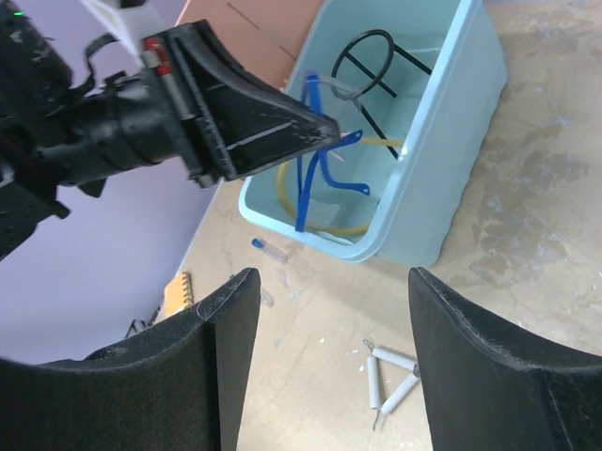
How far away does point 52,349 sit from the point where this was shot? about 819 millimetres
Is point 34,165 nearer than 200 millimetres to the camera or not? no
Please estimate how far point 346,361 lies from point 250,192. about 229 millimetres
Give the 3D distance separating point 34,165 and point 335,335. about 356 millimetres
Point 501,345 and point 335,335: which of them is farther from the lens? point 335,335
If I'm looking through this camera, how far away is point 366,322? about 478 millimetres
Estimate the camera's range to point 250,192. about 479 millimetres
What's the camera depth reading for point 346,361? about 480 millimetres
